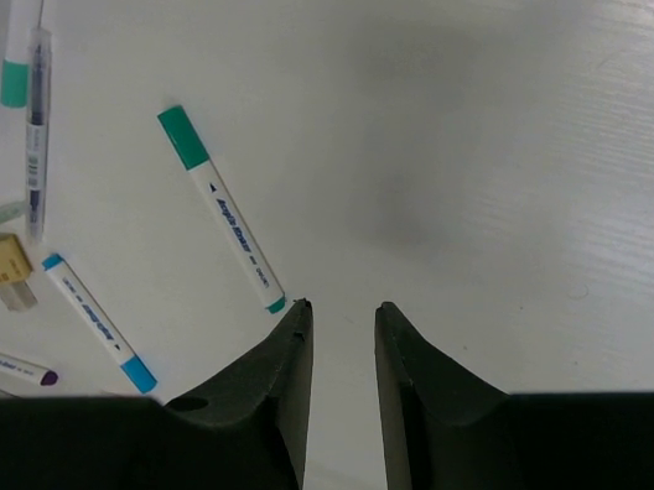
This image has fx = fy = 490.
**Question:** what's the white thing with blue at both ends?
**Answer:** a marker

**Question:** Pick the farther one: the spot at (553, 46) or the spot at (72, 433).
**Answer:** spot at (553, 46)

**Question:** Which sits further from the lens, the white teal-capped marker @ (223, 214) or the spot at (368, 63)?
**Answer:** white teal-capped marker @ (223, 214)

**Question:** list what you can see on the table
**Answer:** several markers, a clear pen, a small yellowish block

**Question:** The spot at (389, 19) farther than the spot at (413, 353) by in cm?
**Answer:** 8.8

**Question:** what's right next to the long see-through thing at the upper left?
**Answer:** a white marker with a teal end

